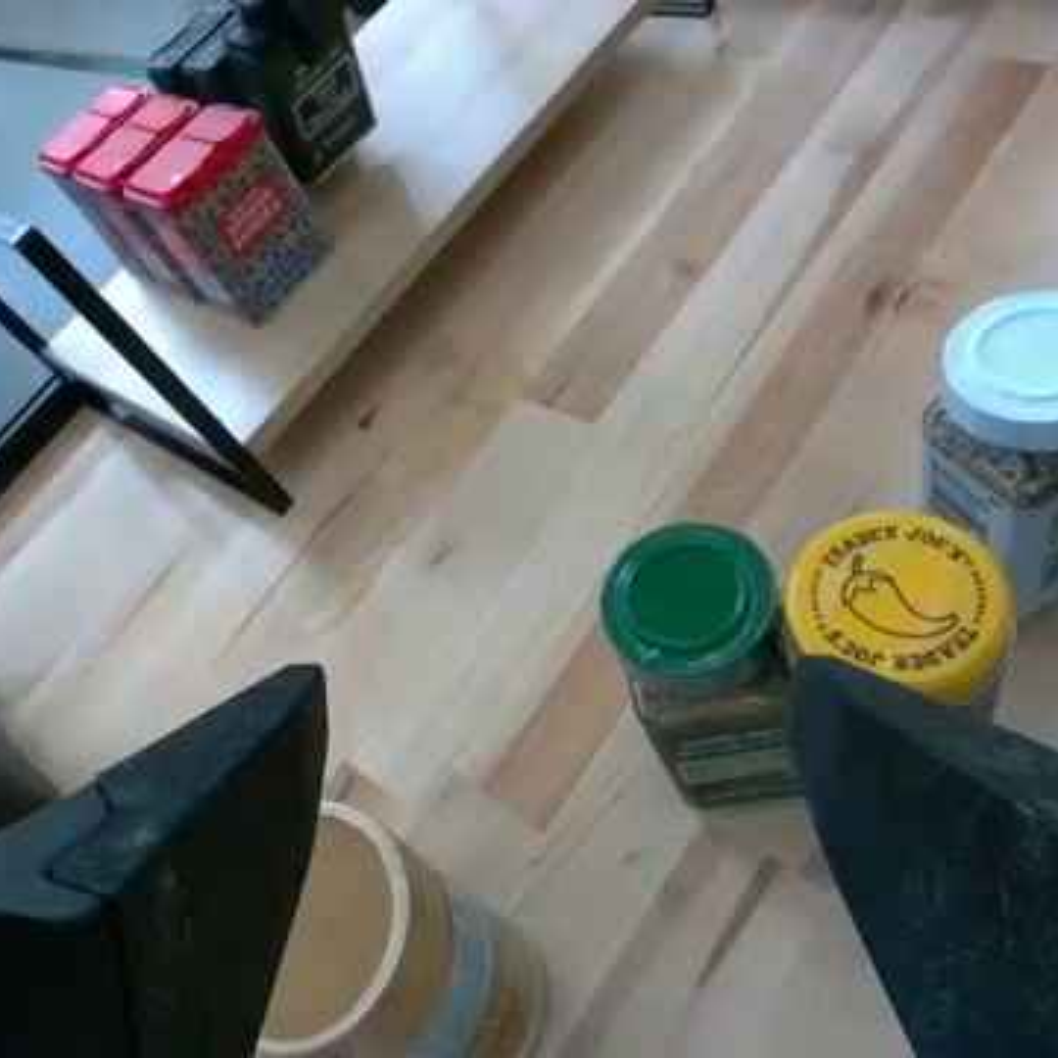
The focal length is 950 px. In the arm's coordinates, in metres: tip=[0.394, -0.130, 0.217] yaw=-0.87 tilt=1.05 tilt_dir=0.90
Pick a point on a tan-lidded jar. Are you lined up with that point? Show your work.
Tan-lidded jar: at (351, 927)
Spot straight below the gripper: (749, 1047)
Gap right in the picture ≈ -0.080 m
Gap up in the picture ≈ 0.014 m
Picture right, in the arm's axes = (cos(yaw), sin(yaw)) = (cos(-0.87), sin(-0.87)) = (0.645, -0.764)
Picture up, in the arm's axes = (-sin(yaw), cos(yaw)) = (0.764, 0.645)
Move = gap right × picture right + gap up × picture up = -0.080 × (0.645, -0.764) + 0.014 × (0.764, 0.645) = (-0.041, 0.070) m
New position = tip + move = (0.394, -0.130) + (-0.041, 0.070) = (0.353, -0.060) m
Length of the move = √((-0.041)² + 0.070²) = 0.081 m
Lined up (within 0.02 m)? 0.081 ≥ 0.02, so no
